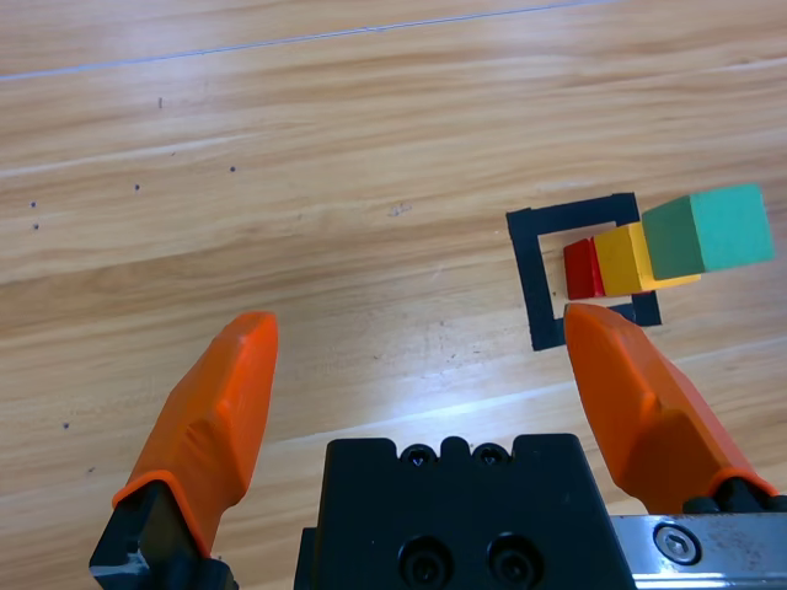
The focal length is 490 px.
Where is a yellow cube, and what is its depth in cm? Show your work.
Position in the image: (621, 246)
Edge pixels: (639, 223), (653, 289)
Size in pixels = sqrt((653 - 639)^2 + (289 - 223)^2) = 67 px
Actual size ≈ 3.9 cm
Distance = focal length * actual size / size in pixels = 490 * 3.9 / 67 = 28.5 cm
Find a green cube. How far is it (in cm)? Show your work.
Position in the image: (715, 230)
Edge pixels: (700, 193), (715, 269)
Size in pixels = sqrt((715 - 700)^2 + (269 - 193)^2) = 77 px
Actual size ≈ 3.9 cm
Distance = focal length * actual size / size in pixels = 490 * 3.9 / 77 = 24.8 cm
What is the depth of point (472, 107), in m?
0.360
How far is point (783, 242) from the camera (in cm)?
37.2
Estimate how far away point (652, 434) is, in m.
0.096
